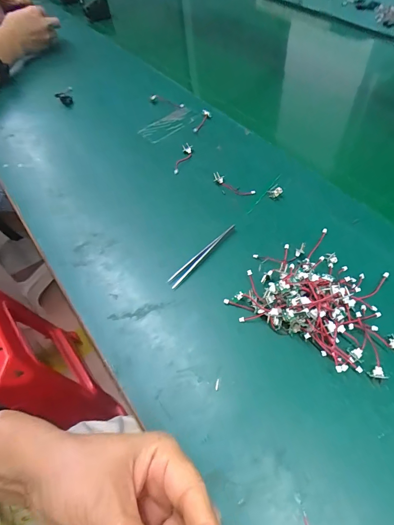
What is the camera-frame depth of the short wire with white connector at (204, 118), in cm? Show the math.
Opposite edges: (207, 109), (195, 133)
Physical size across the view ≈ 4.3 cm
Apparent size = √((207 − 195)² + (133 − 109)²) = 27 px
Focal length ≈ 320 px
Distance from the camera = focal length × physical size ÷ apparent size = 320 × 4.3 ÷ 27 = 51.0 cm
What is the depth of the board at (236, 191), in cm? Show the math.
Opposite edges: (213, 174), (255, 194)
Physical size across the view ≈ 6.3 cm
Apparent size = √((255 − 213)² + (194 − 174)²) = 47 px
Distance from the camera = focal length × physical size ÷ apparent size = 320 × 6.3 ÷ 47 = 42.9 cm
